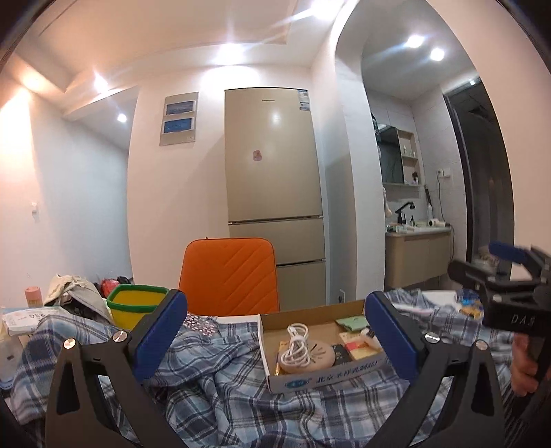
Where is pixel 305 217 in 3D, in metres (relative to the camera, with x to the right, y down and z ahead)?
(0.168, -0.067, 1.137)

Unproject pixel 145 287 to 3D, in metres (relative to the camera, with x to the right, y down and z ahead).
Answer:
(-0.294, 0.130, 0.403)

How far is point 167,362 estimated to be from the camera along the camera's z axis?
0.684 feet

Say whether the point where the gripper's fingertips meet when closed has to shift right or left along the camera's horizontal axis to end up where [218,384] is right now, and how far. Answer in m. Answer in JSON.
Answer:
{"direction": "left", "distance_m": 0.077}

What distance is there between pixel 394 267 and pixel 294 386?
54.98 inches

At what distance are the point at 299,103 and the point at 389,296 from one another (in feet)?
3.73

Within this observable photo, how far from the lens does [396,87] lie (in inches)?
62.09

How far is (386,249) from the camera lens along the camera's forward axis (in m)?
1.39

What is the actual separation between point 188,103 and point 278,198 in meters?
1.25

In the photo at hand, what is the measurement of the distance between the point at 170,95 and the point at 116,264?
2.56m

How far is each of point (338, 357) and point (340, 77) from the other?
1659 mm

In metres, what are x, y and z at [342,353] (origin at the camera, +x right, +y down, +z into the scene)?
(0.103, 0.187, 0.270)

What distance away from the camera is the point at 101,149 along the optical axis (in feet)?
7.28

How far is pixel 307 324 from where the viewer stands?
0.40 m

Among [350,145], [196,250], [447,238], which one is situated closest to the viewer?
[196,250]

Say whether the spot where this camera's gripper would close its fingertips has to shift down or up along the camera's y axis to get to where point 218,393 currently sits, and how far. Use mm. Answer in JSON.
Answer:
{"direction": "down", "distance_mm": 172}

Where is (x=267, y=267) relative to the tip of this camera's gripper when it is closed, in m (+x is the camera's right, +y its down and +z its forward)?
(-0.021, 0.082, 0.527)

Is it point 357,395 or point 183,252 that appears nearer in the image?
point 357,395

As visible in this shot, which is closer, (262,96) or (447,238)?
(262,96)

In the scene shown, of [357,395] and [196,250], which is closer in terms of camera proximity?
[357,395]

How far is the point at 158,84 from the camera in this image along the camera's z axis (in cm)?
142.4

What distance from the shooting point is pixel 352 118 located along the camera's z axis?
48.59 inches

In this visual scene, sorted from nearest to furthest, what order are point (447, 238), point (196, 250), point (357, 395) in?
point (357, 395) → point (196, 250) → point (447, 238)

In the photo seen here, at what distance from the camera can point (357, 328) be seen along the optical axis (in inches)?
12.68

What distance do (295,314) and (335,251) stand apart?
1.25 m

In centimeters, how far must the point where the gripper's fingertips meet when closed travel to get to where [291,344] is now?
19.3

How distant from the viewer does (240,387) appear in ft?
0.77
